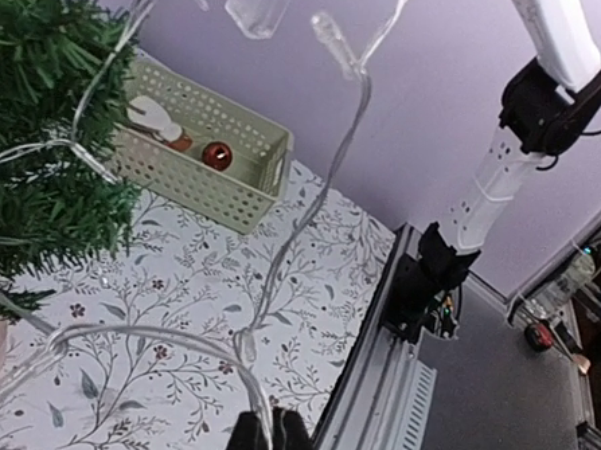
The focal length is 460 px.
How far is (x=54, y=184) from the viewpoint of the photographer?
19.3 centimetres

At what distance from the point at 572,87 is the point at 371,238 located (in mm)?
460

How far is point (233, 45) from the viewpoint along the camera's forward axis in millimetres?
873

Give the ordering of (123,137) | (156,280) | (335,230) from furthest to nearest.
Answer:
(335,230) > (123,137) > (156,280)

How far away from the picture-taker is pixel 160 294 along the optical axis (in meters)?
0.500

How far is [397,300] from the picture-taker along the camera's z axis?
27.70 inches

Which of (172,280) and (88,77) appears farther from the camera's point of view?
(172,280)

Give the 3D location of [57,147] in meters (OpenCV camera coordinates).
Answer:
(-0.106, -0.033, 0.179)

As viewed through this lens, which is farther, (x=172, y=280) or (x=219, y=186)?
(x=219, y=186)

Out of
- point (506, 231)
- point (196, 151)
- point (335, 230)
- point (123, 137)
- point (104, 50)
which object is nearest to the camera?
point (104, 50)

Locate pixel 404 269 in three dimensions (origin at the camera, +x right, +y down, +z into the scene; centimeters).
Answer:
(18.0, 7.8, 78.2)

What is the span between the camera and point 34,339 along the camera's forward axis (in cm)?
37.8

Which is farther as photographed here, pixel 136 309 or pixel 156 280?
pixel 156 280

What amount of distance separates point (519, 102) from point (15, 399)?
597 millimetres

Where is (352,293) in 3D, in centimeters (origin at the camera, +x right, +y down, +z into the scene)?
(7.9, 10.2, 67.9)

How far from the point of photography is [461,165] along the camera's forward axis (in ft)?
2.724

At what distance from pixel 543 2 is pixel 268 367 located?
465mm

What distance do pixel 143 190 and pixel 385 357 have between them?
15.99 inches

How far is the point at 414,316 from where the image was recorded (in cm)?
68.3

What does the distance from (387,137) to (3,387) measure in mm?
746

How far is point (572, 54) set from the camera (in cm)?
38.5

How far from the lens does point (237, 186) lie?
1.922 ft

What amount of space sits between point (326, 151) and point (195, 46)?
14.00 inches
